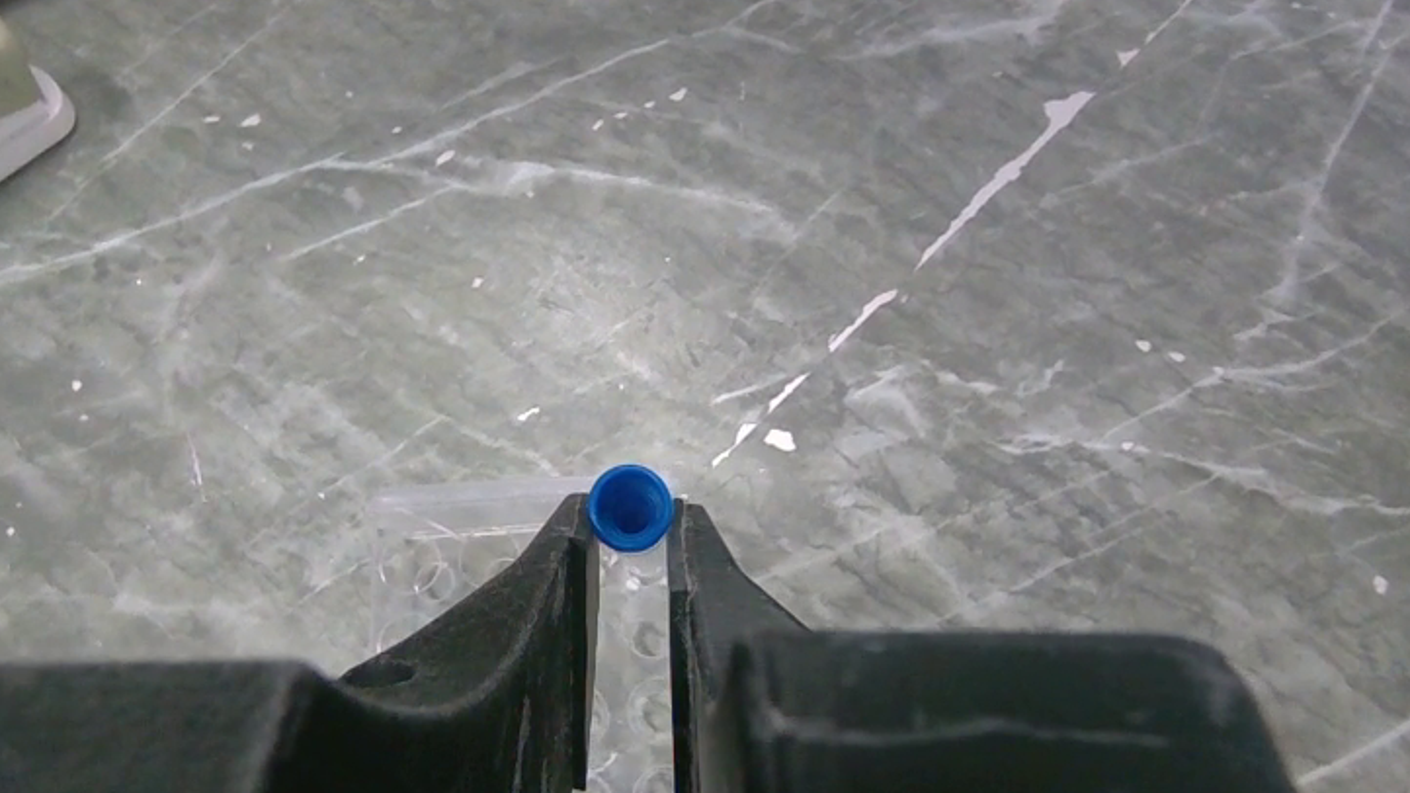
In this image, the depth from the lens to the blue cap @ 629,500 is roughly 0.14 m.
